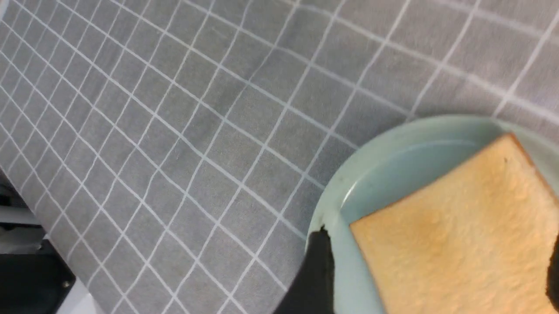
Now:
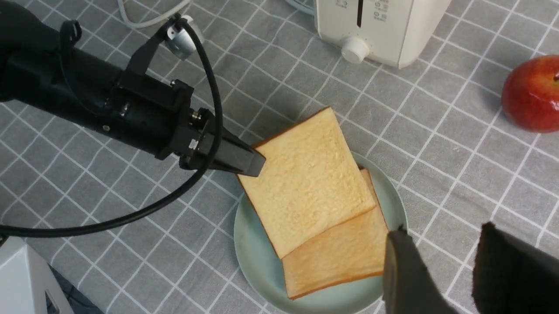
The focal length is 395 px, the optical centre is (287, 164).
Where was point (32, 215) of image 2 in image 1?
[93, 259]
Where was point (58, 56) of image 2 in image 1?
moved
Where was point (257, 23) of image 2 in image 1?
out of view
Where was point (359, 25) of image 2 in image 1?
out of view
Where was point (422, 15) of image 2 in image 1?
out of view
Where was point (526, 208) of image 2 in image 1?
out of view
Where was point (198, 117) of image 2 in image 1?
moved
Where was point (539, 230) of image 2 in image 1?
out of view
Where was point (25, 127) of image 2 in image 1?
[85, 148]
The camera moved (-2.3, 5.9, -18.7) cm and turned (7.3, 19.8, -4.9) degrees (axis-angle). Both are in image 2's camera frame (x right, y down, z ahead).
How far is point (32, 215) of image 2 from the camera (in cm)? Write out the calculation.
In image 1: (93, 259)
Lens distortion: small
With the camera's turn undone = (93, 259) rotated by (-7.3, -19.8, 4.9) degrees = (-152, 323)
Disparity in x = -152 - 32 = -184 px
Pixels from centre = -152 - 287 = -439 px
Depth = (focal length * move right - pixels from centre * move ahead) / disparity = (395 * (-2.3) - (-439) * (-18.7)) / (-184) = (-908.5 - 8209.3) / (-184) = -9117.8 / (-184) = 49.6 cm
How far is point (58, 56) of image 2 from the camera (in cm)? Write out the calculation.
In image 1: it moved, so can't triangulate
Depth by eye: about 29.9 cm
